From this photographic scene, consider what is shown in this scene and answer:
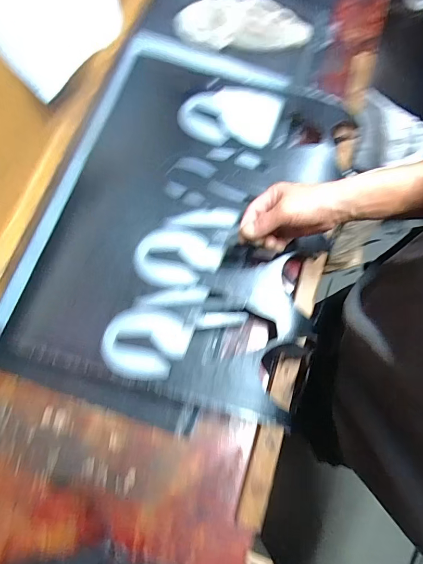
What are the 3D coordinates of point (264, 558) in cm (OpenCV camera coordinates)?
(9.5, 49.2, 58.4)

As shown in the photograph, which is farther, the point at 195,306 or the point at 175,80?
the point at 175,80

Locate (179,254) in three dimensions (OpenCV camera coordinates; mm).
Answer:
(-48, -42, 552)

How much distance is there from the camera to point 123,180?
0.597 metres

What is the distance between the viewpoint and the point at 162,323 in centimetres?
51.1

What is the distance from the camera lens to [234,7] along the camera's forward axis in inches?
29.76

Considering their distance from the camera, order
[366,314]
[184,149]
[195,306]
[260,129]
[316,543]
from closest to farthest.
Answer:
[366,314] → [195,306] → [184,149] → [260,129] → [316,543]

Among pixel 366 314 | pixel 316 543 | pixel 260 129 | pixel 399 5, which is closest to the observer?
pixel 366 314

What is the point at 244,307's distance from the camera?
20.57 inches

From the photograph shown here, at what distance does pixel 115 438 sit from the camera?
19.34 inches

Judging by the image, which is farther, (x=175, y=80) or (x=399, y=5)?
(x=399, y=5)

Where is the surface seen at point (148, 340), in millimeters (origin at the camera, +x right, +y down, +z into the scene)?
(-90, 85, 505)

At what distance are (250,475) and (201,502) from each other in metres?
0.078

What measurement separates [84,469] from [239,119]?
67.6 centimetres

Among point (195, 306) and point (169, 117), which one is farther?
point (169, 117)

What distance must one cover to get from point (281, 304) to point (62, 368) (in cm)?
32.8

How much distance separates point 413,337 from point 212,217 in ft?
1.188

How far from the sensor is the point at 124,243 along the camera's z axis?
22.70 inches

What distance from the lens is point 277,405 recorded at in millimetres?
480

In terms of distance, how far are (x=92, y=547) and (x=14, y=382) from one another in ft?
0.829

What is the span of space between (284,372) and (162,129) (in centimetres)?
45.7

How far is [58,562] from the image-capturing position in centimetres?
43.3

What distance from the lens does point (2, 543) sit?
44.3 centimetres
